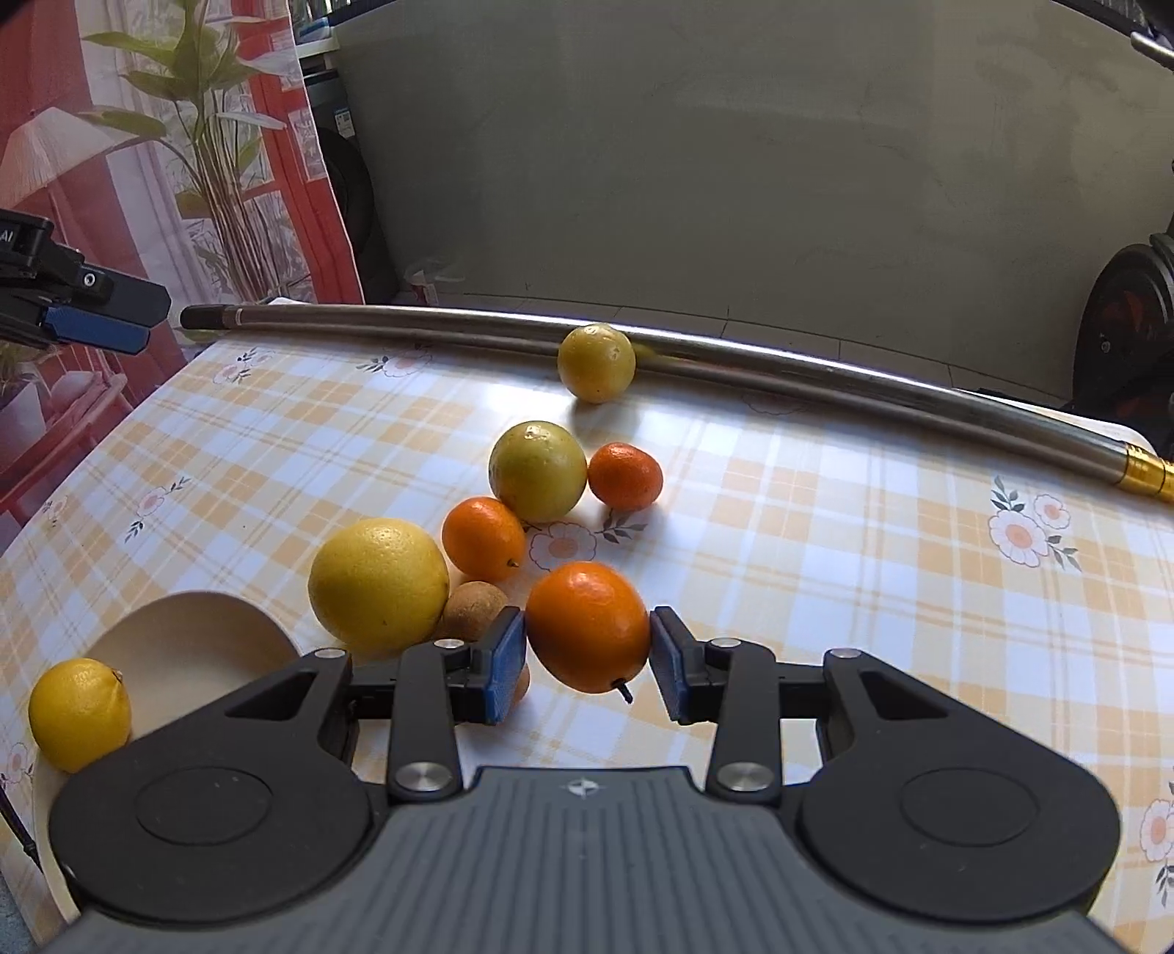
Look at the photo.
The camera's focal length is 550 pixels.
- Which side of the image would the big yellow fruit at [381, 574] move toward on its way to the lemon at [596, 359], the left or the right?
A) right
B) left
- A
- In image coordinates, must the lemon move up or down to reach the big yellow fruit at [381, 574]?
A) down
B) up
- A
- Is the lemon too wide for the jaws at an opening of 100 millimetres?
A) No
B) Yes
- A
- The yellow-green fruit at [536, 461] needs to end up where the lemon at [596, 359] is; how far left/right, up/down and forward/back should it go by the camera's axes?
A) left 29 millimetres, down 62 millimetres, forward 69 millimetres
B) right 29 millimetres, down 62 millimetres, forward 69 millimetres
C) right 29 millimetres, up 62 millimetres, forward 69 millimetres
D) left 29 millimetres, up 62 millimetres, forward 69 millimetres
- C
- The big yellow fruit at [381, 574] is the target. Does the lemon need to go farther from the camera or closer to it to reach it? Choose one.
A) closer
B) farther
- A
